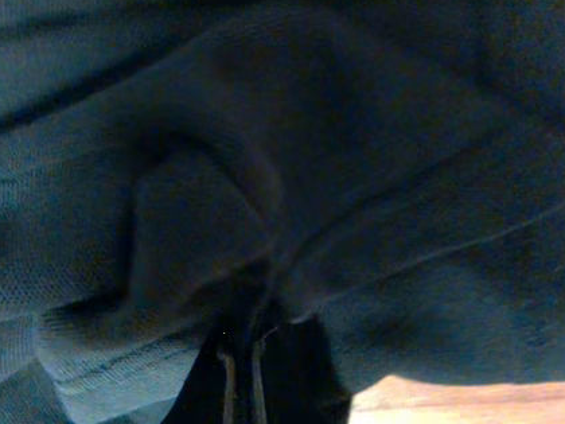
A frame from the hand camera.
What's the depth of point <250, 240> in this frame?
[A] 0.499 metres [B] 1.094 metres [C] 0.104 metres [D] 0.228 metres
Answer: C
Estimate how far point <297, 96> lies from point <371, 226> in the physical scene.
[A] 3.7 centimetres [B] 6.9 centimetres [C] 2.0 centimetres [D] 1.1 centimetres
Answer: A
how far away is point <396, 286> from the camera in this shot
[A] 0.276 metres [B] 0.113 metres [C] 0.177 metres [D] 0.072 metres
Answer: B
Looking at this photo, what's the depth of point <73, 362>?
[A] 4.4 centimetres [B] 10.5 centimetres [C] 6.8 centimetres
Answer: B
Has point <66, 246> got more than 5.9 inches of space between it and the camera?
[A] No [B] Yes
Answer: A
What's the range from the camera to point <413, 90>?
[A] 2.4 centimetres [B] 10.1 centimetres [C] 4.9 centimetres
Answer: B
